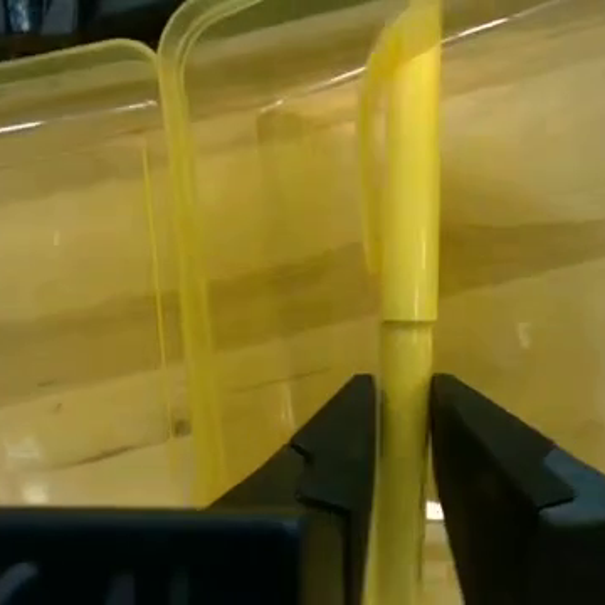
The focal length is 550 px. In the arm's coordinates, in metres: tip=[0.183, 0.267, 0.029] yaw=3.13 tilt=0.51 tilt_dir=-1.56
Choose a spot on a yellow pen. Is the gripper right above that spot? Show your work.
Yellow pen: pixel (405, 252)
Going straight down, the gripper lands at: (411, 401)
Offset right in the picture ≈ -0.001 m
Offset up in the picture ≈ 0.028 m
Picture right, in the arm's axes = (cos(yaw), sin(yaw)) = (cos(3.13), sin(3.13)) = (-1.000, 0.012)
Picture up, in the arm's axes = (-sin(yaw), cos(yaw)) = (-0.012, -1.000)
Move = offset right × picture right + offset up × picture up = -0.001 × (-1.000, 0.012) + 0.028 × (-0.012, -1.000) = (0.001, -0.028) m
New position = tip + move = (0.183, 0.267) + (0.001, -0.028) = (0.184, 0.239) m
Length of the move = √(0.001² + (-0.028)²) = 0.028 m
Lined up (within 0.02 m)? 0.028 ≥ 0.02, so no
